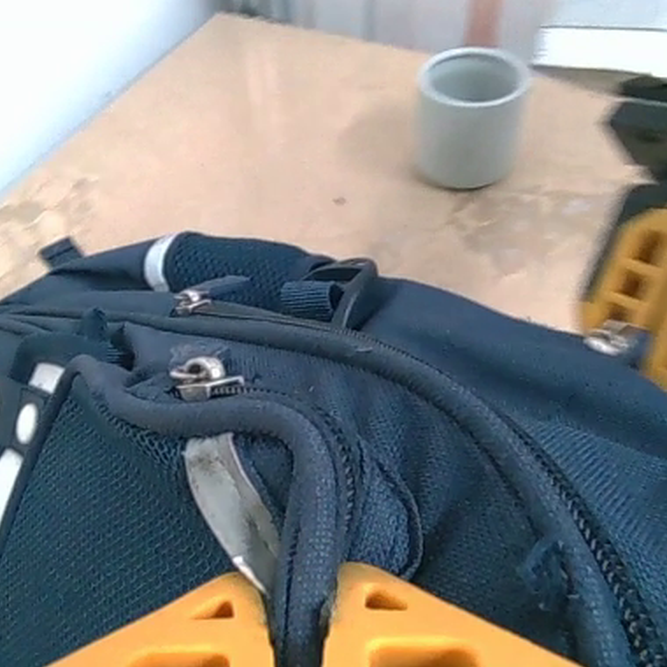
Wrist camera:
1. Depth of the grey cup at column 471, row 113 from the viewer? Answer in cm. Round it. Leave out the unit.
45
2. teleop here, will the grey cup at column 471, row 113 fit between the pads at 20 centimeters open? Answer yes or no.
yes
